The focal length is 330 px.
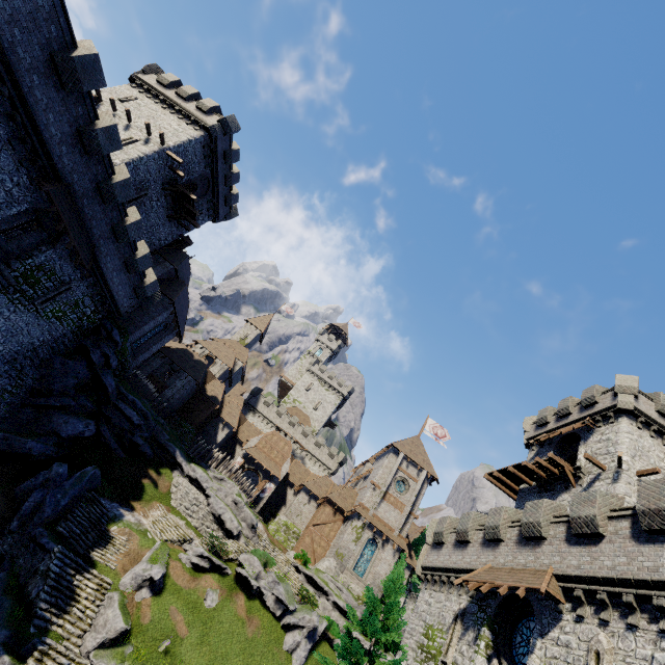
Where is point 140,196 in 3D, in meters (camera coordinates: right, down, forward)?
(-16.36, -11.57, 28.38)

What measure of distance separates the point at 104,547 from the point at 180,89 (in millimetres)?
38234

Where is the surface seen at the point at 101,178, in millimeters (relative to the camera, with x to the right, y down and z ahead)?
(-13015, -8687, 18719)

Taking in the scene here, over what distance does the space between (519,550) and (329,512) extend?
26164 millimetres

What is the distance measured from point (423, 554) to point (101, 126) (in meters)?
33.2

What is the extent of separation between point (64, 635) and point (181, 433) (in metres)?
23.1

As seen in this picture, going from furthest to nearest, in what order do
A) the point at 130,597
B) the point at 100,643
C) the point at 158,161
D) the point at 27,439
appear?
the point at 158,161 > the point at 27,439 > the point at 130,597 > the point at 100,643

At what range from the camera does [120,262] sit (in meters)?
23.4

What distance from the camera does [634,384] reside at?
82.8 ft

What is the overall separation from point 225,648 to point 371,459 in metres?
31.3

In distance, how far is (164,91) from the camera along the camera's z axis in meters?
31.5

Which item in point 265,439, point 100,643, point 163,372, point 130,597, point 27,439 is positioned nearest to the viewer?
point 100,643

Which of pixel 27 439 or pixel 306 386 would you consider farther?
pixel 306 386

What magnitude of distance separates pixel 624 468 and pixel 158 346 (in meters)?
39.8

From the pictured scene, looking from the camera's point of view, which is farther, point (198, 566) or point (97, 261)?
point (198, 566)

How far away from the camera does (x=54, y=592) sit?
1677cm

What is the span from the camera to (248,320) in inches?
2375

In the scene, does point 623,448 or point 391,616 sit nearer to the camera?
point 391,616

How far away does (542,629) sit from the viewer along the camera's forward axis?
1346cm

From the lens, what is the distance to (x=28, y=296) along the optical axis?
19.8m

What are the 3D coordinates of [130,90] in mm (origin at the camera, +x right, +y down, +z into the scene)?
(-18852, -22535, 31016)

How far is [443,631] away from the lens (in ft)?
60.2

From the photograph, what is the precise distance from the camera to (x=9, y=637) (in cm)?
1452
